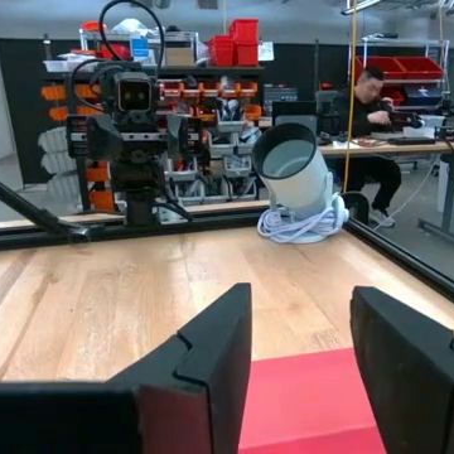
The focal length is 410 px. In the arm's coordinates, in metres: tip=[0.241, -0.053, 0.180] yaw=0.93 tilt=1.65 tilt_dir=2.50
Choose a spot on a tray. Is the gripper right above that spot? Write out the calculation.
Tray: at (304, 404)
Spot straight below the gripper: below the image
Offset right in the image ≈ 0.021 m
Offset up in the image ≈ 0.182 m
Image right, in the arm's axes = (cos(yaw), sin(yaw)) = (cos(0.93), sin(0.93)) = (0.598, 0.802)
Image up, in the arm's axes = (-sin(yaw), cos(yaw)) = (-0.802, 0.598)
Move = offset right × image right + offset up × image up = 0.021 × (0.598, 0.802) + 0.182 × (-0.802, 0.598) = (-0.133, 0.126) m
Goal = tip + move = (0.241, -0.053) + (-0.133, 0.126) = (0.108, 0.073) m
Distance to move = √((-0.133)² + 0.126²) = 0.183 m
Lined up (within 0.02 m)? 0.183 ≥ 0.02, so no
